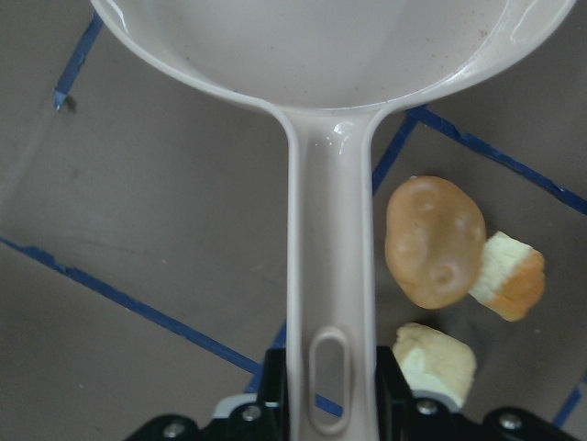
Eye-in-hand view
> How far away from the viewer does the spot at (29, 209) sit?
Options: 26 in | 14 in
14 in
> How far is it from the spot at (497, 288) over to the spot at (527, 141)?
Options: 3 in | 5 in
5 in
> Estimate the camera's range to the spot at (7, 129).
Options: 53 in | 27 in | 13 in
13 in
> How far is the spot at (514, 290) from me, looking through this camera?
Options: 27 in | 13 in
13 in
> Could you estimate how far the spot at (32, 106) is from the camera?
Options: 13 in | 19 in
13 in
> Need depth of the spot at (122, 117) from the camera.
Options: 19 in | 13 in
13 in
